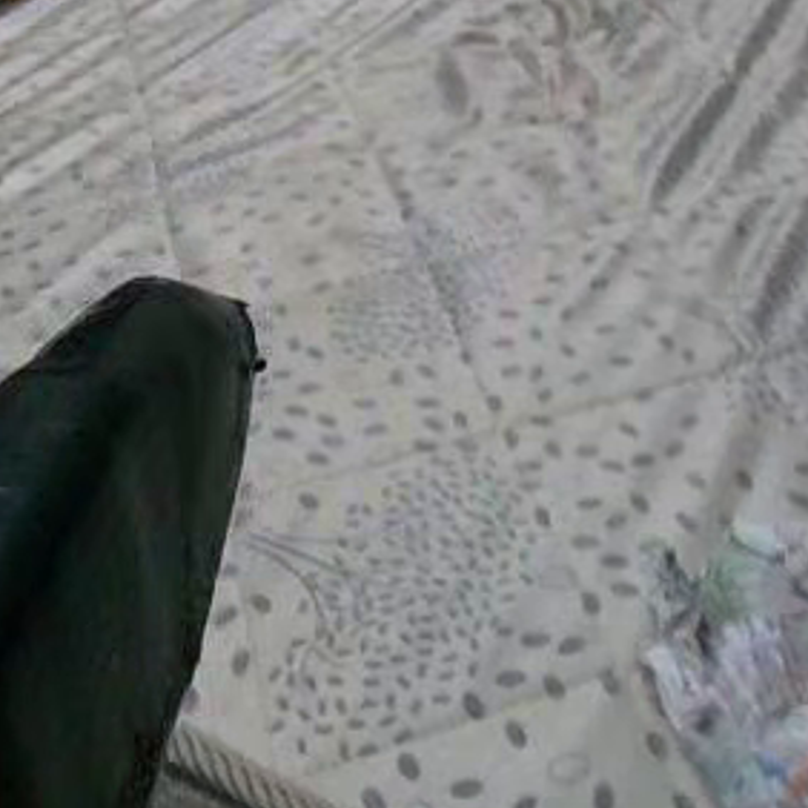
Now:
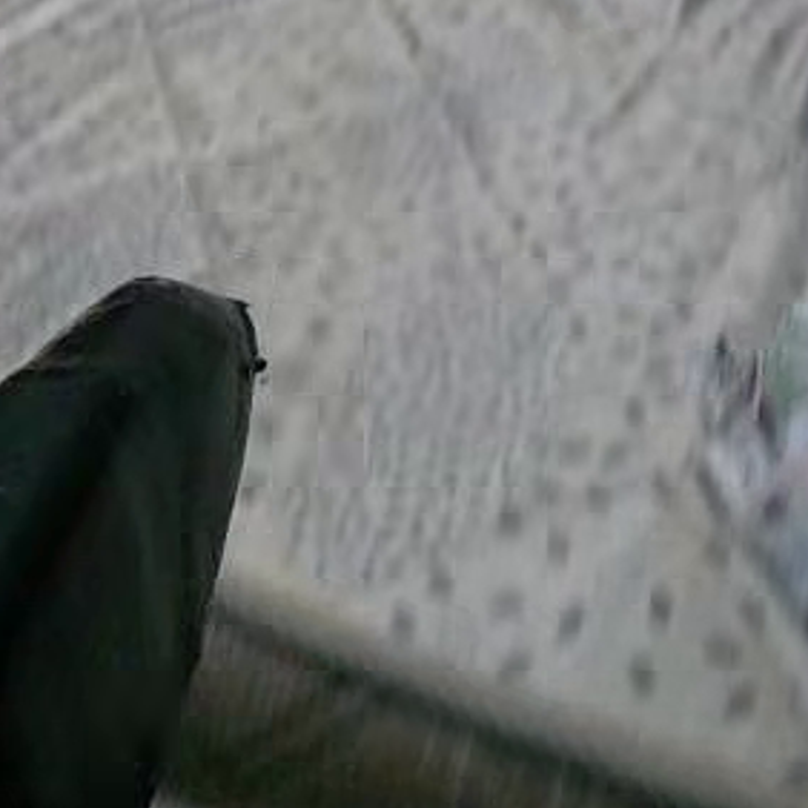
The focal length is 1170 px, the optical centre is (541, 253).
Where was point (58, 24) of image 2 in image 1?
[76, 166]
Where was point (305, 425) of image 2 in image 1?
[293, 598]
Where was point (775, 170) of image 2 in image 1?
[731, 362]
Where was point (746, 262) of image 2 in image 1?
[699, 455]
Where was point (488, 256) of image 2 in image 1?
[466, 436]
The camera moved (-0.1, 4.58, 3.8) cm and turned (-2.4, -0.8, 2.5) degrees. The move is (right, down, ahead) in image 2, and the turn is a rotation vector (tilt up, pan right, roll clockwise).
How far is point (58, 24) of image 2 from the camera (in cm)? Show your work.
Same point in image 1: (76, 166)
Lens distortion: small
Without the rotation = (76, 166) rotated by (2.4, 0.8, -2.5) degrees = (89, 137)
Shift in y = 137 − 24 = 113 px
Pixels from centre = 137 − 253 = -116 px
Depth = (focal length × move down − pixels from centre × move ahead) / shift = (1170 × 4.58 − (-116) × 3.8) / 113 = (5358.6 − (-440.8)) / 113 = 5799.4 / 113 = 51.3 cm
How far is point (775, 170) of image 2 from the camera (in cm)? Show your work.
Same point in image 1: (731, 362)
Lens distortion: small
Without the rotation = (731, 362) rotated by (2.4, 0.8, -2.5) degrees = (751, 304)
Shift in y = 304 − 170 = 134 px
Pixels from centre = 304 − 253 = 51 px
Depth = (focal length × move down − pixels from centre × move ahead) / shift = (1170 × 4.58 − 51 × 3.8) / 134 = (5358.6 − 193.8) / 134 = 5164.8 / 134 = 38.5 cm
